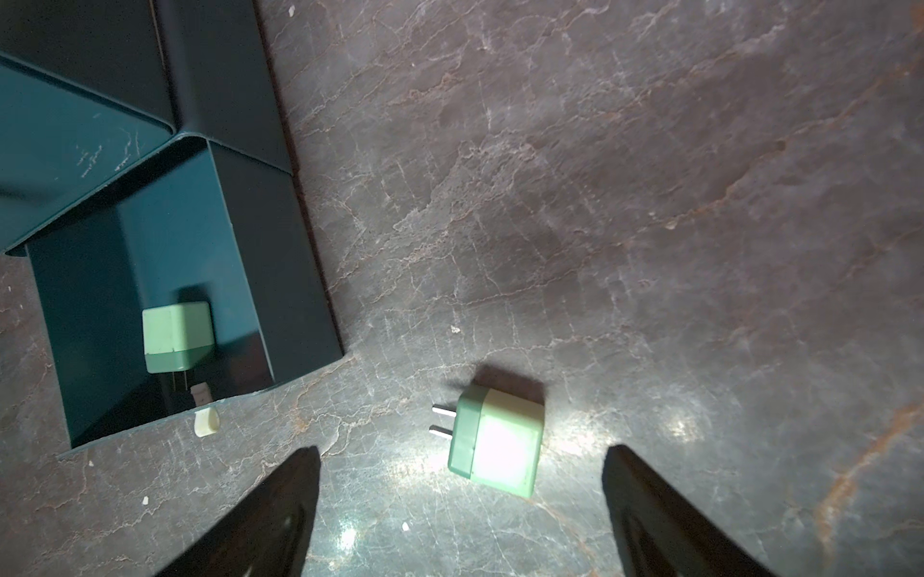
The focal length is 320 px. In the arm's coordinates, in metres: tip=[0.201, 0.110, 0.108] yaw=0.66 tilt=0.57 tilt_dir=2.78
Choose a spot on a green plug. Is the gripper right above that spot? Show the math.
Green plug: at (498, 425)
Spot straight below the gripper: (512, 379)
Offset right in the image ≈ -0.003 m
Offset up in the image ≈ -0.015 m
Image right, in the arm's axes = (cos(yaw), sin(yaw)) = (cos(0.66), sin(0.66)) = (0.790, 0.613)
Image up, in the arm's axes = (-sin(yaw), cos(yaw)) = (-0.613, 0.790)
Move = offset right × image right + offset up × image up = -0.003 × (0.790, 0.613) + (-0.015) × (-0.613, 0.790) = (0.007, -0.014) m
New position = tip + move = (0.201, 0.110) + (0.007, -0.014) = (0.208, 0.096) m
Length of the move = √(0.007² + (-0.014)²) = 0.016 m
Lined up (within 0.02 m)? 0.016 < 0.02, so yes
